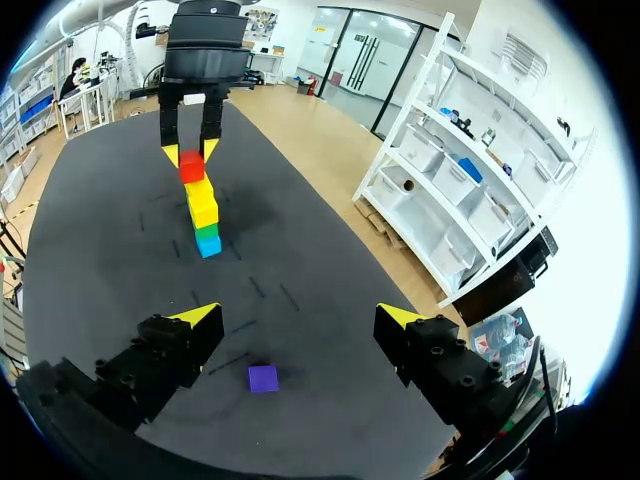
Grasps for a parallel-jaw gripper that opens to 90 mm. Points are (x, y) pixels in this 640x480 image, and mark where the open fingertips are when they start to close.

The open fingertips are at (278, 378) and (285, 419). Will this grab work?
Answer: No

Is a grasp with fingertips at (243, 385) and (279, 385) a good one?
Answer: Yes

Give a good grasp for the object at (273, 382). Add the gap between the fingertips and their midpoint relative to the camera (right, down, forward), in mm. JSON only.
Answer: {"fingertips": [[238, 379], [282, 377]], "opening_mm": 52, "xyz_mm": [-53, 169, 198]}

